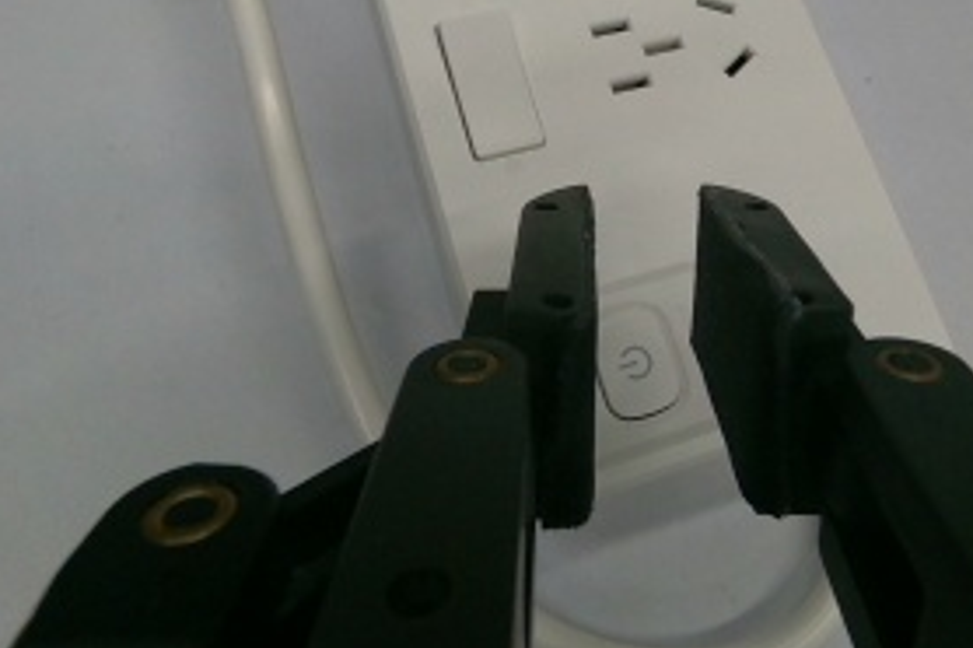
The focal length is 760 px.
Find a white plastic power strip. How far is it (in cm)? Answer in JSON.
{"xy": [610, 50], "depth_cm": 14.8}
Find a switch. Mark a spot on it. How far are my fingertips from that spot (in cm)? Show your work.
Where the fingertips would meet: at (656, 296), depth ≈ 11.4 cm
Switch: at (481, 43), depth ≈ 14.3 cm
Forward = object depth - fingertip depth = 14.3 - 11.4 = 2.9 cm
Right of the fingertips ≈ -3.0 cm
Down from the fingertips ≈ -4.6 cm
Distance = √(forward² + right² + down²) = √(2.9² + (-3.0)² + (-4.6)²) = 6.2 cm
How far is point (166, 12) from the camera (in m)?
0.16
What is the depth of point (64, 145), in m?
0.15
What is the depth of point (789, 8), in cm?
15.7
